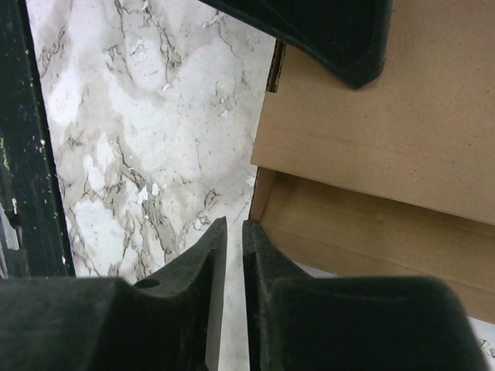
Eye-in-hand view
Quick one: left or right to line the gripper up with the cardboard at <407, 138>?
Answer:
right
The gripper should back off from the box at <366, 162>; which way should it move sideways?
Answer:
left
